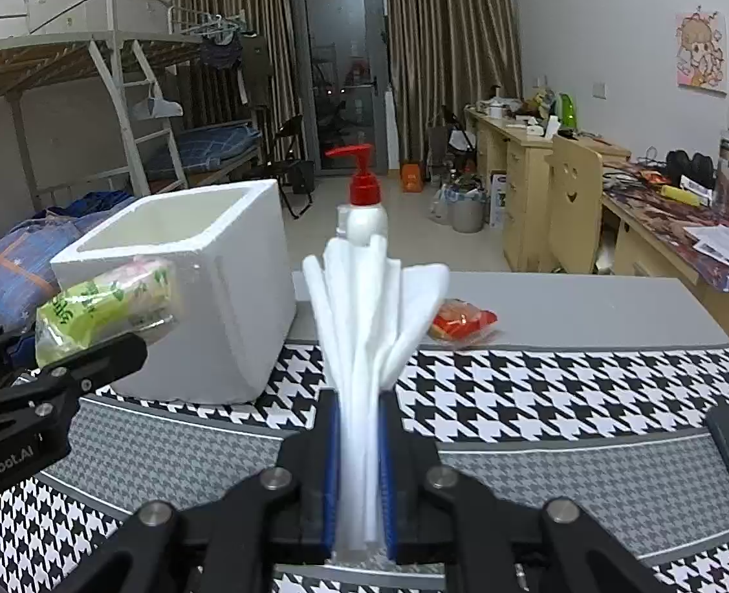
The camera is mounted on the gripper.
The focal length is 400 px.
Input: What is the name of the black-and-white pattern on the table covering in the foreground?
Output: Houndstooth
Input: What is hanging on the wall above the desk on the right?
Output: A cartoon picture is hanging on the wall above the desk.
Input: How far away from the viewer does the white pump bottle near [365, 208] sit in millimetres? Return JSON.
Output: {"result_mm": 338}
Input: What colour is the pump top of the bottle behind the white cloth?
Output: The pump top is red.
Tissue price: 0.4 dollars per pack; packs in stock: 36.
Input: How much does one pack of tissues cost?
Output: One pack of tissues costs 0.4 dollars.
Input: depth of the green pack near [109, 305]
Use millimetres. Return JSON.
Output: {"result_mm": 150}
